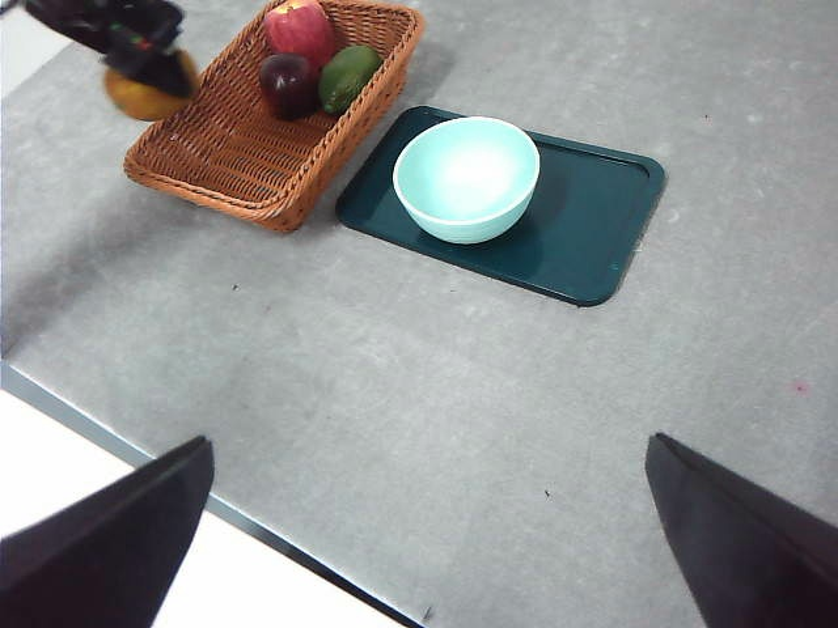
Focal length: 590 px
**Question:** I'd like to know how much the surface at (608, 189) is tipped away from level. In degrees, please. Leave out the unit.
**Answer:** 1

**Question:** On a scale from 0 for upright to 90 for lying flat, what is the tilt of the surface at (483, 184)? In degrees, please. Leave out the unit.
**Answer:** 61

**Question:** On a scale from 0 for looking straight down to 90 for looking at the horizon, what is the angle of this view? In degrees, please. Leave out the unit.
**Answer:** 33

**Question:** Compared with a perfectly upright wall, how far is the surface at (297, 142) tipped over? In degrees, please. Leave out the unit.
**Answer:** 89

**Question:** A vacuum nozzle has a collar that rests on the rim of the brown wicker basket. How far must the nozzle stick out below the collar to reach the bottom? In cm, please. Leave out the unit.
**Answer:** 5.4

